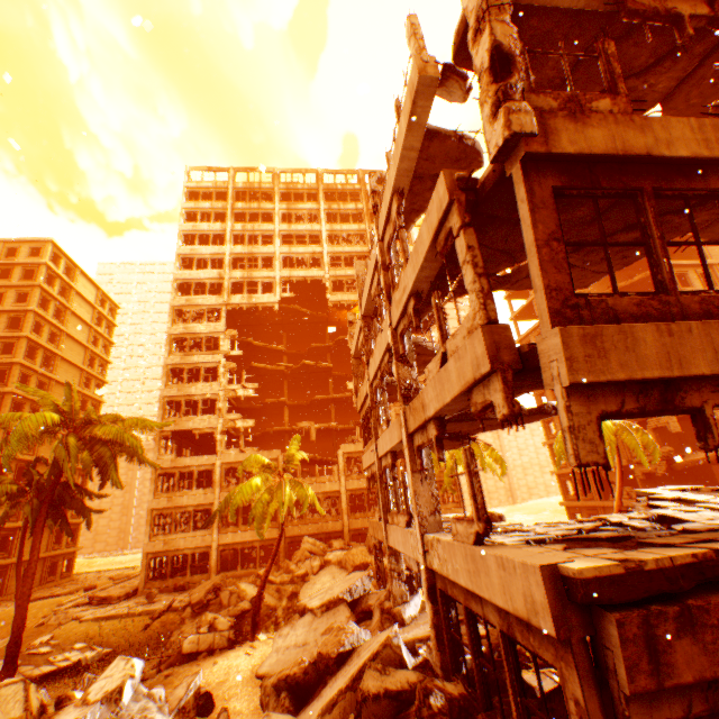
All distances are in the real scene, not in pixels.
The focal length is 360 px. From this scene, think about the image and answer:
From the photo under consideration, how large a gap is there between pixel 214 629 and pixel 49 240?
4695 centimetres

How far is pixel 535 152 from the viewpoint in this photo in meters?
4.66

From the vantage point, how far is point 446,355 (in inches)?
273

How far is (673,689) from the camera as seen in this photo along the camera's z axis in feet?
11.8

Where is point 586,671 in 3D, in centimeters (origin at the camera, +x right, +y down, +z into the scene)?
(233, 319, 368)

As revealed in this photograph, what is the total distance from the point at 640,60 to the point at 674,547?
8685mm

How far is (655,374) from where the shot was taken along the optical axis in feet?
13.8

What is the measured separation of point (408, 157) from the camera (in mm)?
8805

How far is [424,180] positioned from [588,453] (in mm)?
8094

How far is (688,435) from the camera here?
30719mm

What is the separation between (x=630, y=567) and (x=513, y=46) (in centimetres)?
661

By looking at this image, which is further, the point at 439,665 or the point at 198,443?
the point at 198,443

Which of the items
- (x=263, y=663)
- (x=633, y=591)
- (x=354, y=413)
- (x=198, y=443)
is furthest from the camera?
(x=354, y=413)

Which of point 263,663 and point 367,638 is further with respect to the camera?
point 263,663

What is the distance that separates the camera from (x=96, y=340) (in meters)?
51.9

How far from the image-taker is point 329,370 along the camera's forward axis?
38625mm

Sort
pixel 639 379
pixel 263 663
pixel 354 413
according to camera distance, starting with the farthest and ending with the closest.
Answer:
pixel 354 413 → pixel 263 663 → pixel 639 379

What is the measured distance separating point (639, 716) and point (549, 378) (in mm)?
3391

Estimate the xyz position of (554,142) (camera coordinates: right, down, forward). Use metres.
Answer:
(2.57, -2.86, 4.73)

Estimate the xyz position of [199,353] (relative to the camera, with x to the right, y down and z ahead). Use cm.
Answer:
(-1467, -57, 3294)

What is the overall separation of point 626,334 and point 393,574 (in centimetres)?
1147

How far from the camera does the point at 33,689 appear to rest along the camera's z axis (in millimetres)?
8570

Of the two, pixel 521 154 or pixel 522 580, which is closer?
pixel 522 580
